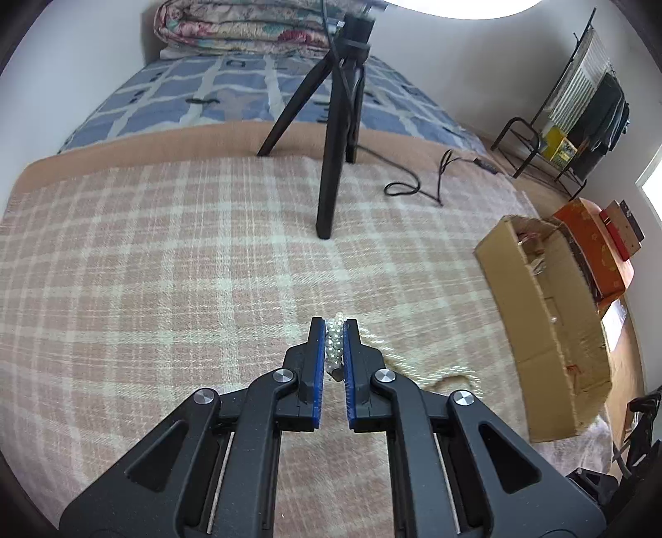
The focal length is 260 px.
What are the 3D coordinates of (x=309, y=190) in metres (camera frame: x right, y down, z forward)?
(-0.024, -0.074, 0.261)

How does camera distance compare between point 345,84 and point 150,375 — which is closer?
point 150,375

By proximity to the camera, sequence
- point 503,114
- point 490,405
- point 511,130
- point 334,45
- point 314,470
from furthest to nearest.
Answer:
point 503,114, point 511,130, point 490,405, point 334,45, point 314,470

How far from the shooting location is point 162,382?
13.0cm

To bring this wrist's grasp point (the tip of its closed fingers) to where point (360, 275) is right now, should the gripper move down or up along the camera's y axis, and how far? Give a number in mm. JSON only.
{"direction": "up", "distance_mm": 22}

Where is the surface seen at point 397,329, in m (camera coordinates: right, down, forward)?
(0.054, 0.056, 0.199)

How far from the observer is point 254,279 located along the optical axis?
19.2 centimetres

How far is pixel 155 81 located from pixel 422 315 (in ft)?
2.51

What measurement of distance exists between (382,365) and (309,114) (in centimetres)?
43.7

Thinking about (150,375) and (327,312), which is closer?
(150,375)

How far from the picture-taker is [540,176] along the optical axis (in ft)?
5.54

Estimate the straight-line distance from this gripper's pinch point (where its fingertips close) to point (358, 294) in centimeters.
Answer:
8.0

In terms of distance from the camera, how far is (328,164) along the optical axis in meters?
0.21

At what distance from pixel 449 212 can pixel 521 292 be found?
0.478 feet

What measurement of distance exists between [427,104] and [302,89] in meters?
0.68

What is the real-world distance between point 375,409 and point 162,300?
0.17 m

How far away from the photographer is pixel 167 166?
23.1 cm

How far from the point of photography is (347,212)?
25.8cm

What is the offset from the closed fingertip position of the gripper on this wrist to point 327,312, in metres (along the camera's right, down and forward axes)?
(-0.003, 0.005, 0.062)

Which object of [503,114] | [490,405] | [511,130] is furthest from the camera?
[503,114]

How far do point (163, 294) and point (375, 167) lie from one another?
0.28 m

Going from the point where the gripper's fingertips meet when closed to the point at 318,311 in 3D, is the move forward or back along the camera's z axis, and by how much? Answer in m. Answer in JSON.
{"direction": "forward", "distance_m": 0.061}

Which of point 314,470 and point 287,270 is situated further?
point 287,270

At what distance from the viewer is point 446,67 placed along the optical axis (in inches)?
45.46

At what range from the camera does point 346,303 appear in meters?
0.20

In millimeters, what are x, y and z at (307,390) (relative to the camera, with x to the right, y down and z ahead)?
(-8, 42, 75)

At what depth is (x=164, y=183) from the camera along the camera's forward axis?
0.22 metres
